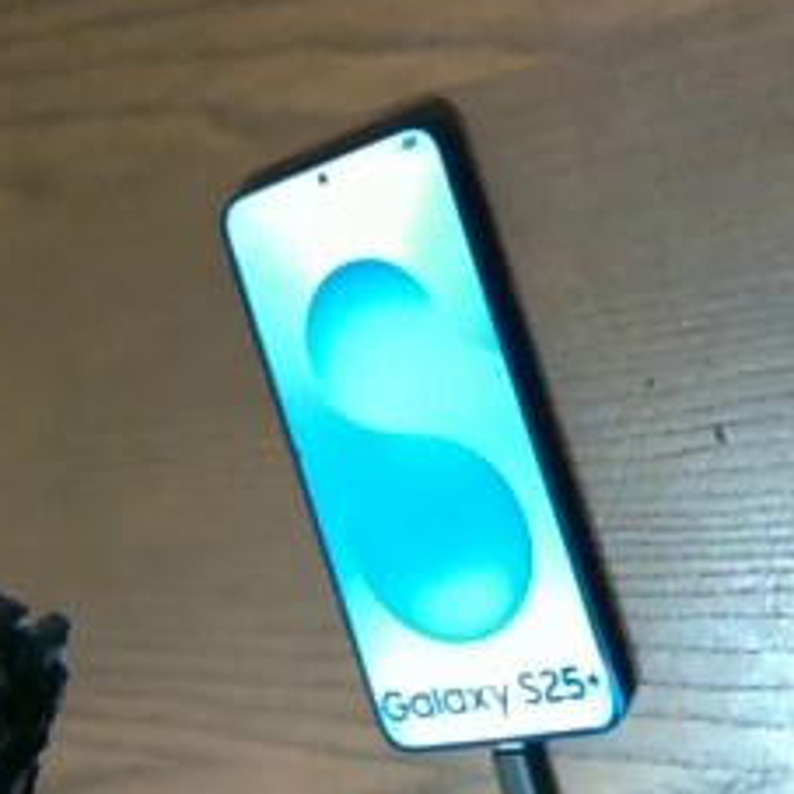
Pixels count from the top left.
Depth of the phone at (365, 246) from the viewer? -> The distance from the camera to the phone at (365, 246) is 29.0 centimetres.
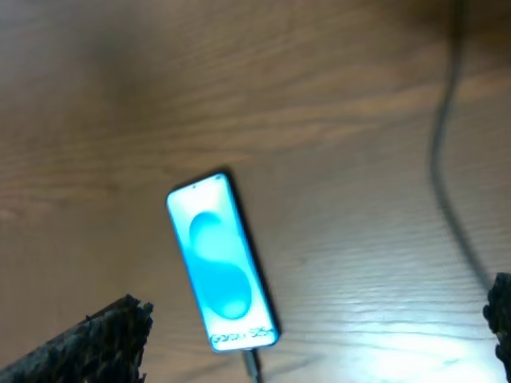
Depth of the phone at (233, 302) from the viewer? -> The distance from the camera to the phone at (233, 302) is 30.9 centimetres.
